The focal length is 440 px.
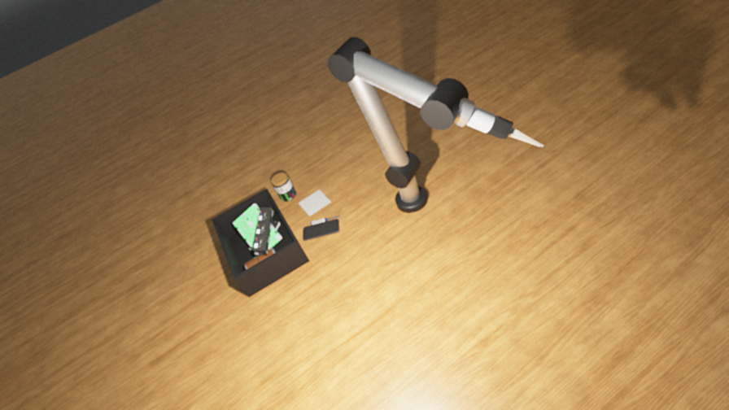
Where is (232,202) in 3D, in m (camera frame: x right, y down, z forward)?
(-0.619, -0.010, 2.068)

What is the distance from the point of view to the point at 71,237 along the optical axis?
223.5 centimetres

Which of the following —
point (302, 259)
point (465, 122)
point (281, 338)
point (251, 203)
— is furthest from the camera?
point (251, 203)

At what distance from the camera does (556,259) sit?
1.40 m

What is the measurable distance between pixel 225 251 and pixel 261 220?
17.7 centimetres

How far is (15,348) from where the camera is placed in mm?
1787

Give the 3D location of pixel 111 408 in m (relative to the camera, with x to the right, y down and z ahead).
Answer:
(-0.842, 0.677, 1.467)

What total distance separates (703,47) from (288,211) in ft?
6.37

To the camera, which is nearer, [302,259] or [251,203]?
[302,259]

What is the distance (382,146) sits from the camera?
1.54 meters

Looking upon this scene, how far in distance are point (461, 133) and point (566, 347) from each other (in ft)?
3.42

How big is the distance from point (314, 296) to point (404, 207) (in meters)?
0.48

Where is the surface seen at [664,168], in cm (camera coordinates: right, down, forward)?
(104.1, -12.6, 153.2)

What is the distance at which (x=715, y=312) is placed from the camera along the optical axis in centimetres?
116.5

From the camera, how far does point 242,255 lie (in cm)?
180.2

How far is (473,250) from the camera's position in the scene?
151.2 centimetres

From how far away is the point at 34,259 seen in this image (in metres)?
2.18

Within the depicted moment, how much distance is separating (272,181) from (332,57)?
0.73 m

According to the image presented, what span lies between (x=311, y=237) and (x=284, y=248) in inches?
7.09

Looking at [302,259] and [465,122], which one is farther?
[302,259]

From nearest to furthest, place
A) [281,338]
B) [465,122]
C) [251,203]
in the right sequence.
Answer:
[465,122] < [281,338] < [251,203]

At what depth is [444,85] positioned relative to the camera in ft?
3.86
